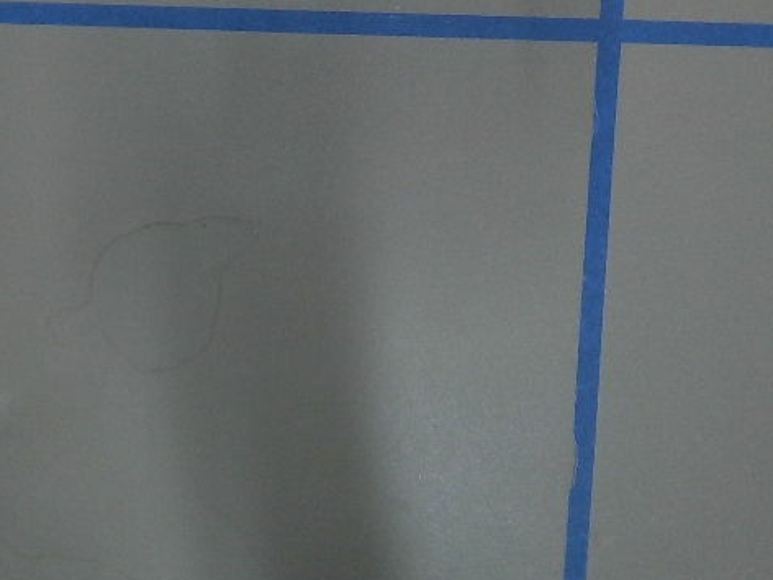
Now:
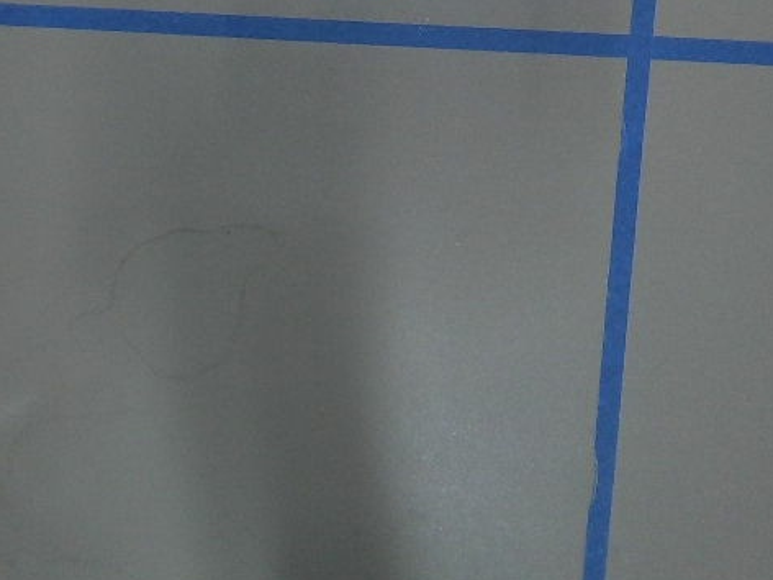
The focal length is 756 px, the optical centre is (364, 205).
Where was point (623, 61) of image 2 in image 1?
[593, 45]
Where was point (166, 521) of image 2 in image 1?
[148, 515]
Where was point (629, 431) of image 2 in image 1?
[608, 415]
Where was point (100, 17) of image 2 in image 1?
[72, 12]
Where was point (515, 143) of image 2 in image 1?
[488, 129]
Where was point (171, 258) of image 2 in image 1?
[148, 251]
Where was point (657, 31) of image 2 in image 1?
[627, 15]
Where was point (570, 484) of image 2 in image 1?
[551, 468]
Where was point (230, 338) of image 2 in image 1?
[208, 330]
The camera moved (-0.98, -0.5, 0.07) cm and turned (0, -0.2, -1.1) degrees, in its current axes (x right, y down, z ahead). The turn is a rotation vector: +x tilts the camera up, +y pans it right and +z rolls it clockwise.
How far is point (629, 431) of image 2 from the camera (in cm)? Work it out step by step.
In image 1: (608, 415)
Lens distortion: small
Without the rotation = (608, 415) rotated by (0, 0.2, 1.1) degrees = (607, 420)
Parallax in x = 607 - 629 = -22 px
Pixels from centre = 607 - 364 = 243 px
Depth = (focal length * move right - pixels from centre * move ahead) / parallax = (756 * (-0.98) - 243 * 0.07) / (-22) = (-740.88 - 17.01) / (-22) = -757.89 / (-22) = 34.4 cm
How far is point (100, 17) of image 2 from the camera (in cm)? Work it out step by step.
In image 1: (72, 12)
Lens distortion: small
Without the rotation = (72, 12) rotated by (0, 0.2, 1.1) degrees = (79, 7)
Parallax in x = 79 - 100 = -21 px
Pixels from centre = 79 - 364 = -285 px
Depth = (focal length * move right - pixels from centre * move ahead) / parallax = (756 * (-0.98) - (-285) * 0.07) / (-21) = (-740.88 - (-19.95)) / (-21) = -720.93 / (-21) = 34.3 cm
